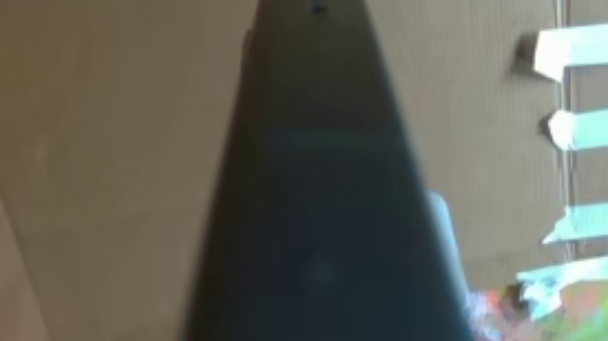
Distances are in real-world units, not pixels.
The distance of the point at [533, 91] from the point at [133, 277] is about 0.587 m.
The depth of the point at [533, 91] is 0.949 m.
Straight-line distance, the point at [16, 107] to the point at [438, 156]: 0.548 m.
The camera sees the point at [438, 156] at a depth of 0.966 m.
